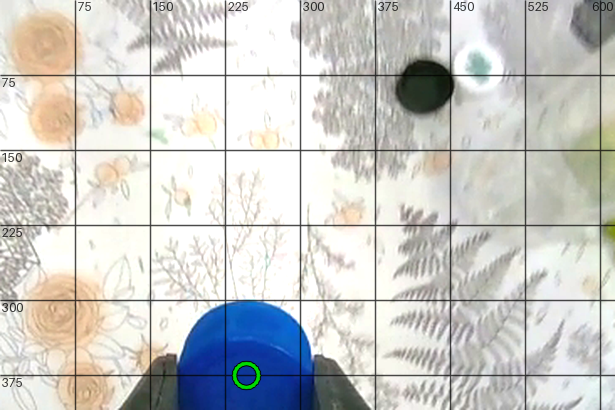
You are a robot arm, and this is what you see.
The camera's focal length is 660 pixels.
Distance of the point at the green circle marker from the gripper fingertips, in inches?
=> Distance from the claw tips to the point at the green circle marker is estimated at 0.8 in.
